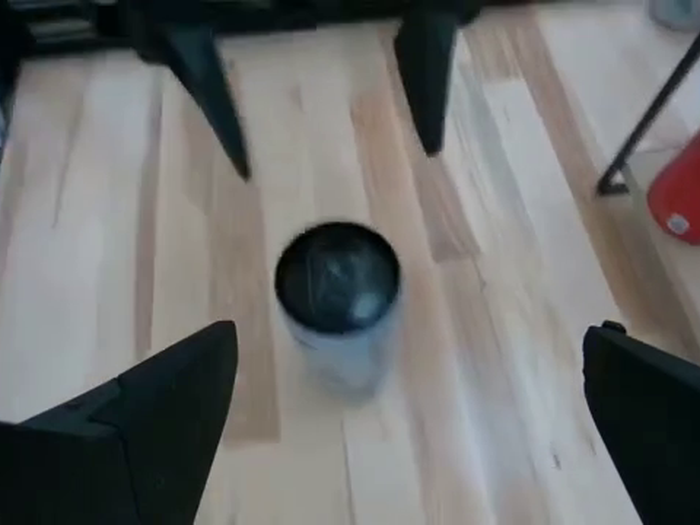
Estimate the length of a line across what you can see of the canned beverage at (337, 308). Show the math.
Actual span ≈ 5.2 cm
Endpoints: (279, 301), (398, 316)
Span in pixels = √((398 − 279)² + (316 − 301)²) = 120 px
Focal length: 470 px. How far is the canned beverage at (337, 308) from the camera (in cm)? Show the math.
Depth = focal length × actual span ÷ span in pixels = 470 × 5.2 ÷ 120 = 20.4 cm
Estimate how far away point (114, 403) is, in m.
0.065
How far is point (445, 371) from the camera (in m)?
0.339
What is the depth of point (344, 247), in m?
0.209
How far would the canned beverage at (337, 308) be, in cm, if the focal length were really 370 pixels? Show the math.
Depth = focal length × actual span ÷ span in pixels = 370 × 5.2 ÷ 120 = 16.0 cm
